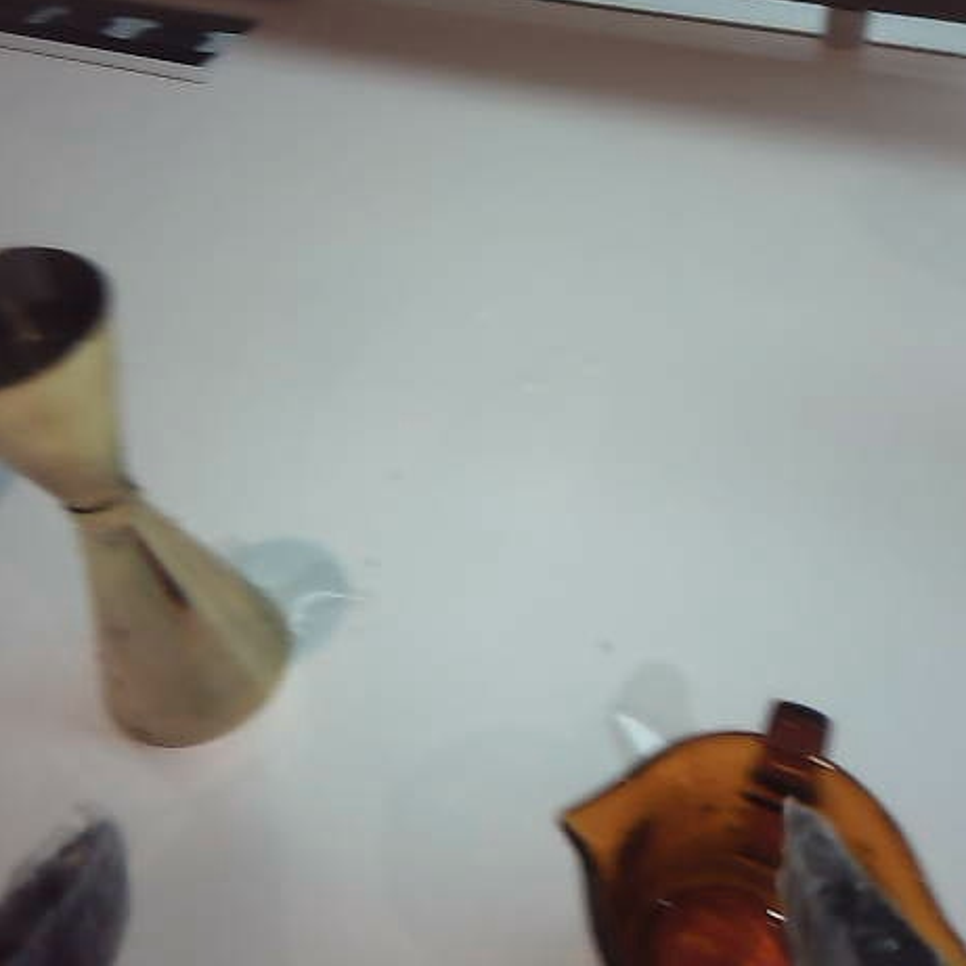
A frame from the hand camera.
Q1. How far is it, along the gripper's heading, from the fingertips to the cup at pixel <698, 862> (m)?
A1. 0.058 meters

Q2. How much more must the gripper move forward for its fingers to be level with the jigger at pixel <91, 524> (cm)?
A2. 11.3 centimeters

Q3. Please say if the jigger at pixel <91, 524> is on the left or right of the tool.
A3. left

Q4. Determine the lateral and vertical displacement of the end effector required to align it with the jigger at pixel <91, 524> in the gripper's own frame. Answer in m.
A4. 0.096 meters to the left / 0.044 meters down

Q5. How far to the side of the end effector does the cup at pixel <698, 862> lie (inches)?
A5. 1.5 inches to the right

